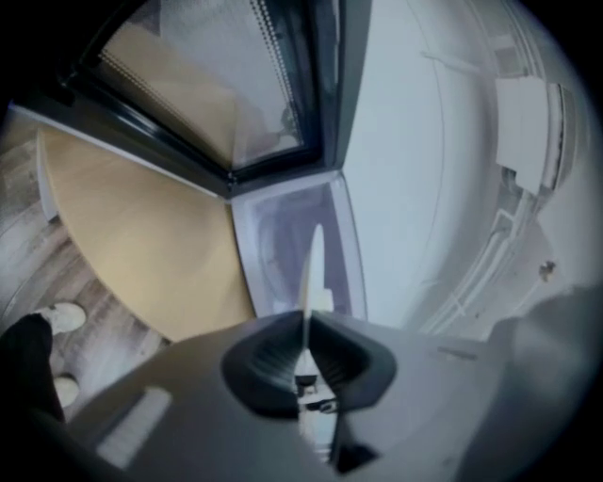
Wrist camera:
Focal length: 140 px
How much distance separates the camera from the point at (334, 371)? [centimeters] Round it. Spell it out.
Seven centimetres.
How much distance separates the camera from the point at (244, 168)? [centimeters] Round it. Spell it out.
Twenty centimetres.
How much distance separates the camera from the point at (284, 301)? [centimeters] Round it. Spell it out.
Thirty-five centimetres.
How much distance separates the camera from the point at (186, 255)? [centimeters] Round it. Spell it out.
Sixteen centimetres.
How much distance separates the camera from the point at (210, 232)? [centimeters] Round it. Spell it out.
Twenty-one centimetres.
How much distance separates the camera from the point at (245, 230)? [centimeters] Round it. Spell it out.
Twenty-seven centimetres.
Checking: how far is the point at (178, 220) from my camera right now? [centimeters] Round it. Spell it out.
Fifteen centimetres.
